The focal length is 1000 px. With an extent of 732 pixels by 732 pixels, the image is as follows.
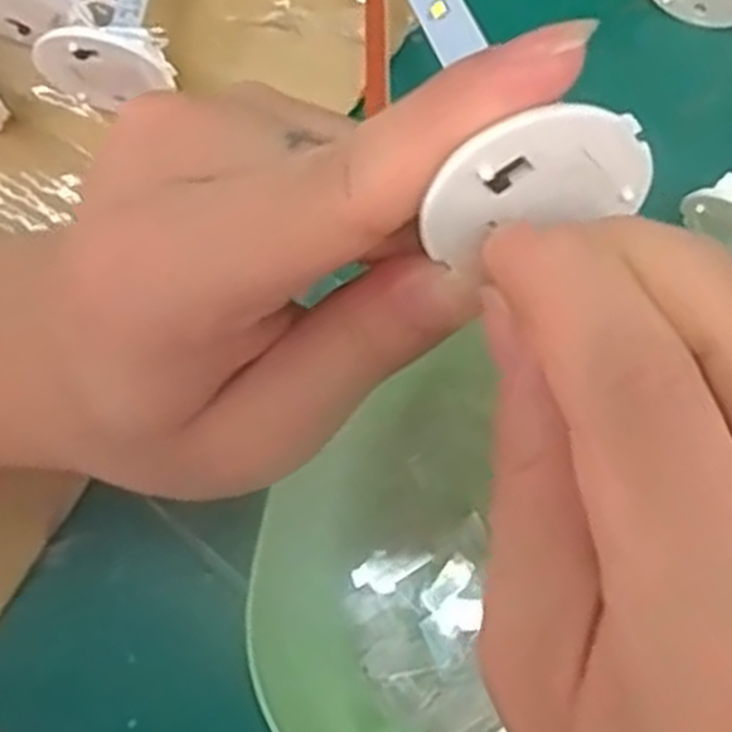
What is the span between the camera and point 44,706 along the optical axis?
11.69 inches

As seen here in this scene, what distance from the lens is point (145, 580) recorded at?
11.77 inches

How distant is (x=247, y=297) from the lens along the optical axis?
0.542 feet

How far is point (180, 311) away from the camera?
0.548 ft

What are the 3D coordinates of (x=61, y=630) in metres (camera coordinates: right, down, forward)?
(-0.078, 0.069, 0.301)

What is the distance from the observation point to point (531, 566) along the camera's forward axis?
154 millimetres

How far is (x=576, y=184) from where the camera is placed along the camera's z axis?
154 millimetres

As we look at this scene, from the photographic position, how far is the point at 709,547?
120mm

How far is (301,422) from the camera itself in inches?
7.61

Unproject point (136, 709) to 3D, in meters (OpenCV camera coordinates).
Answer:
(-0.056, 0.088, 0.291)

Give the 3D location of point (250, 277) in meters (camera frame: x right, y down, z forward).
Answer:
(-0.017, -0.014, 0.162)

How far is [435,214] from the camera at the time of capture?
15.4cm

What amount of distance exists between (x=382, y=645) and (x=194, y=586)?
0.057 m
